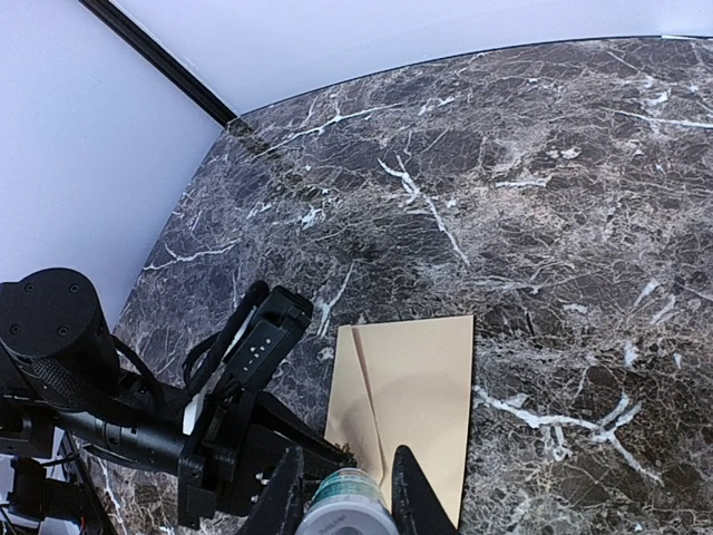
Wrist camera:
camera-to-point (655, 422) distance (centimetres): 15.0
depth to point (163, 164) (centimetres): 68.9
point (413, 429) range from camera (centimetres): 23.2
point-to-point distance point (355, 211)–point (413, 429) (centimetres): 21.3
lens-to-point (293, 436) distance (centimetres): 21.9
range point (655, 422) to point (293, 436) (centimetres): 21.4
